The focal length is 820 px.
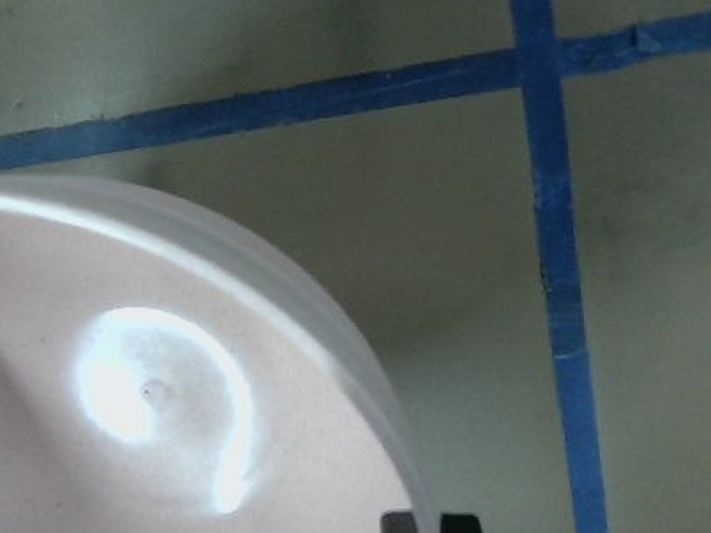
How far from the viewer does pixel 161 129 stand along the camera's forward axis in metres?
0.228

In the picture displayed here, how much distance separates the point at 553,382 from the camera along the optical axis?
236 mm

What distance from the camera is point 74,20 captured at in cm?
22.1

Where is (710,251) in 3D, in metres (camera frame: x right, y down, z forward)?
(0.093, -0.004, 0.213)

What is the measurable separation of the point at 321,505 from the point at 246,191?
0.088 m

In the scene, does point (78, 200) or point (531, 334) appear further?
point (531, 334)

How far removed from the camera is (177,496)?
22.3 cm

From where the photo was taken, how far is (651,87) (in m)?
0.200

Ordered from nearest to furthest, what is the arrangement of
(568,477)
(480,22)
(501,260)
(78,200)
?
(78,200)
(480,22)
(501,260)
(568,477)

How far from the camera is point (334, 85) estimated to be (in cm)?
21.5

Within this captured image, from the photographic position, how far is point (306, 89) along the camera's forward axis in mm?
216

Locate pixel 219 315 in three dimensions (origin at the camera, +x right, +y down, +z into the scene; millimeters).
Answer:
(-34, 12, 204)

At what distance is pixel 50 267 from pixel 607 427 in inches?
6.29

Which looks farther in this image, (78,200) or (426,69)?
(426,69)

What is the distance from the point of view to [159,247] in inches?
5.95

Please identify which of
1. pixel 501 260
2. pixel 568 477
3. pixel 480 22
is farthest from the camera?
pixel 568 477

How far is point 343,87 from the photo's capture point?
21.4 centimetres

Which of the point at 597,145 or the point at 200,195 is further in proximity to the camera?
the point at 200,195

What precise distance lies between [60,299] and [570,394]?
0.142 metres

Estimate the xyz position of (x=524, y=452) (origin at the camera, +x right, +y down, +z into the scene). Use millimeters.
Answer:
(51, 57, 247)

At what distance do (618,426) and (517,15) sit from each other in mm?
121

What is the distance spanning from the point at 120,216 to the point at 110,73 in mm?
84

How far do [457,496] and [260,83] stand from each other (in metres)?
0.140
